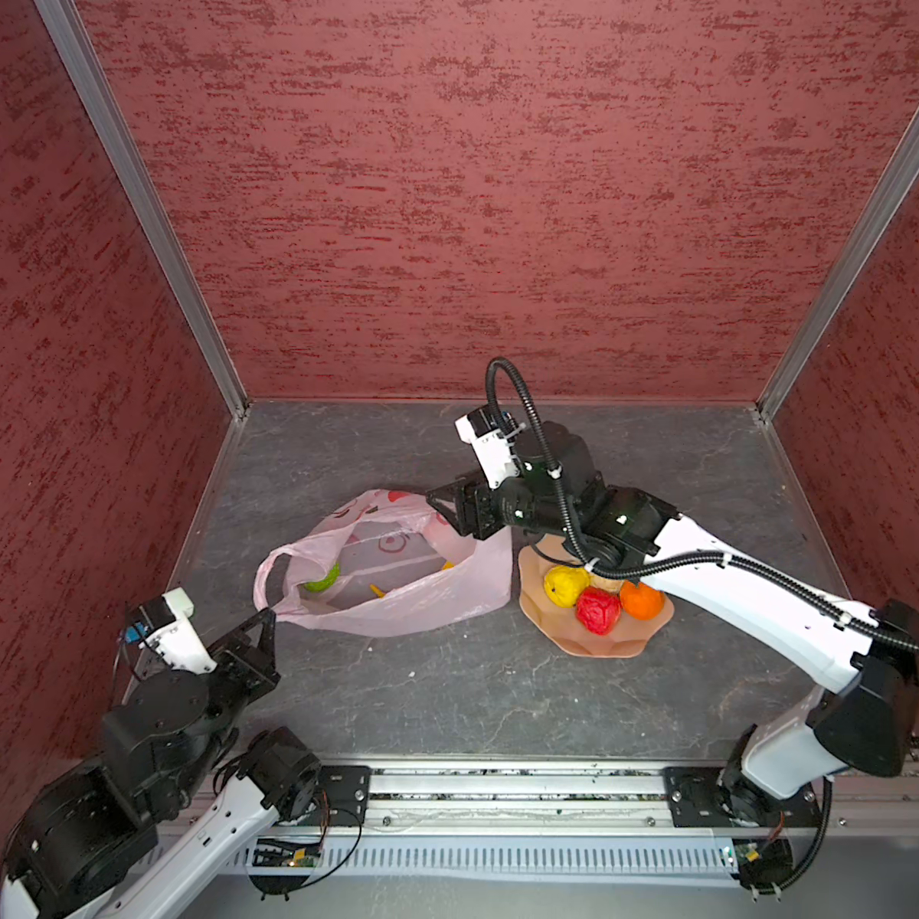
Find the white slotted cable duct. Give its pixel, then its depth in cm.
(479, 861), 71.5 cm
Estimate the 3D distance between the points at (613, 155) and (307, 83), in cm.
46.0
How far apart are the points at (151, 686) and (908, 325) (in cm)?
110.6
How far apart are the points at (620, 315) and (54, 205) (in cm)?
91.5
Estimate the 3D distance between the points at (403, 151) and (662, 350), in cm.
63.7
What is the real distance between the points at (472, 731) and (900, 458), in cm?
79.7
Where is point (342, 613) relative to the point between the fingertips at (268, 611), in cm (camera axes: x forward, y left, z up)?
7.5, -6.7, -2.3
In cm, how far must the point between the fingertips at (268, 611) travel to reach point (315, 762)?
19.9
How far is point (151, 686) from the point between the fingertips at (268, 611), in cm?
20.0
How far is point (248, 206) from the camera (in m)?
0.928
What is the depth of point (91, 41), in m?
0.753
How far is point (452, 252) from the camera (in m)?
0.981
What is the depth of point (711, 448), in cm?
116.5
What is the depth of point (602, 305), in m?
1.075
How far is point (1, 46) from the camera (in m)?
0.646
